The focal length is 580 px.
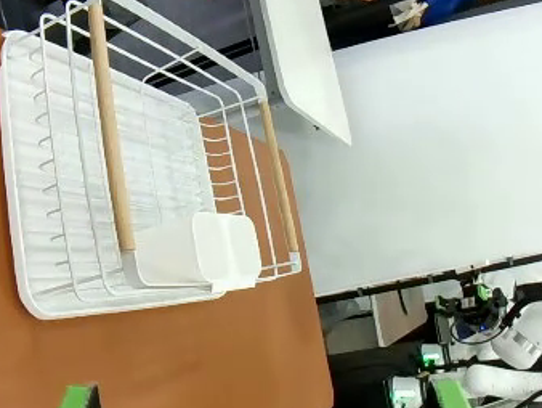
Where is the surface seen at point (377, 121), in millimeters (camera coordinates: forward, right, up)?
(1884, 351, 273)

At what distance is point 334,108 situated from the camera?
1.717m

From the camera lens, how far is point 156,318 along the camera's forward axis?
2.352 ft

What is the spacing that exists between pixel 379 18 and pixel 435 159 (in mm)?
2314

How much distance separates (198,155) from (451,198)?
109.5cm

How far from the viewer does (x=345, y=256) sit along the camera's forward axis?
187.4 centimetres

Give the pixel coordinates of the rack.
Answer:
[130,180]

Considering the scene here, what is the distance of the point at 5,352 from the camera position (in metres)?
0.483

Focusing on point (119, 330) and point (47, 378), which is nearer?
point (47, 378)

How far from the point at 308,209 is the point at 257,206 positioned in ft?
2.724

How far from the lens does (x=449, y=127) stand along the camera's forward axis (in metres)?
1.807

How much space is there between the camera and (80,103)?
67.8 centimetres

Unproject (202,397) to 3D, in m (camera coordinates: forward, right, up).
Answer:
(0.767, -0.093, -0.265)

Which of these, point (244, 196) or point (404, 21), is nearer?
point (244, 196)

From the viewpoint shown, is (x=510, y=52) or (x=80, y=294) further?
(x=510, y=52)

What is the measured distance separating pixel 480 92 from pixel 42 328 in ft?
5.308

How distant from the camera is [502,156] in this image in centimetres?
174.6

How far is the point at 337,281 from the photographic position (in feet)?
6.157
